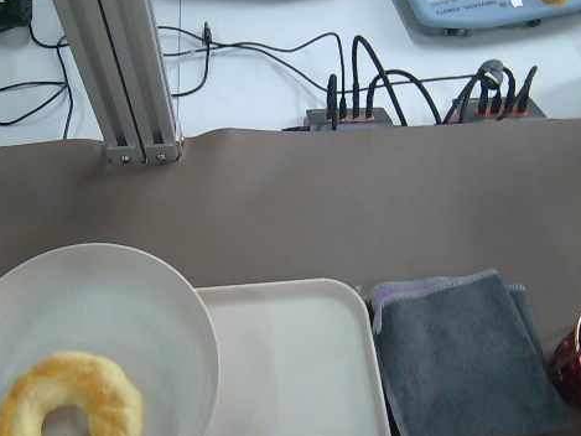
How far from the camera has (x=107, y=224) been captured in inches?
19.40

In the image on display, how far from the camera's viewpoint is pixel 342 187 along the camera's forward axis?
0.523m

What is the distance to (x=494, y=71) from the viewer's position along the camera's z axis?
625mm

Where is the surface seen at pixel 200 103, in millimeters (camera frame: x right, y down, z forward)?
(-111, -140, 709)

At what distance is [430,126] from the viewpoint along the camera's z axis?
563 millimetres

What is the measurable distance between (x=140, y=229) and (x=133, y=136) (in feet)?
0.268

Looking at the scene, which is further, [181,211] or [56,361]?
[181,211]

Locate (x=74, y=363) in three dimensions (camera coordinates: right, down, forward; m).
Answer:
(-0.152, 0.102, 0.393)

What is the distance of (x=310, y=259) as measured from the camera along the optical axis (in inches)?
19.02

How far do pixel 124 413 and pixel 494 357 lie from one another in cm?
27.2

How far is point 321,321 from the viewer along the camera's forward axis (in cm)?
45.2

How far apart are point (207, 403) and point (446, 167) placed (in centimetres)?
30.1

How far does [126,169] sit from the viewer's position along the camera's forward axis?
52.4 centimetres

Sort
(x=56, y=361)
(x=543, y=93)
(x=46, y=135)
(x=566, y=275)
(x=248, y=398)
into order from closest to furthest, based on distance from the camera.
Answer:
1. (x=56, y=361)
2. (x=248, y=398)
3. (x=566, y=275)
4. (x=46, y=135)
5. (x=543, y=93)

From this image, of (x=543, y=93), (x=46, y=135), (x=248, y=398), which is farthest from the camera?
(x=543, y=93)

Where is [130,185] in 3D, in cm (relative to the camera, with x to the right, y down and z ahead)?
(-14.4, -3.0, 51.5)

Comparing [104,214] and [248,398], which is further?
[104,214]

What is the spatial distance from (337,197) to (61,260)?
9.40 inches

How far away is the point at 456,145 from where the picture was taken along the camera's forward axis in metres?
0.553

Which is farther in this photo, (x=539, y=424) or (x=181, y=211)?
(x=181, y=211)

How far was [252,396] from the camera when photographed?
419mm

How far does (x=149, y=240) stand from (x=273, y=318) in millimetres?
128

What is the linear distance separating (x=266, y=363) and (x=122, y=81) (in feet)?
0.804
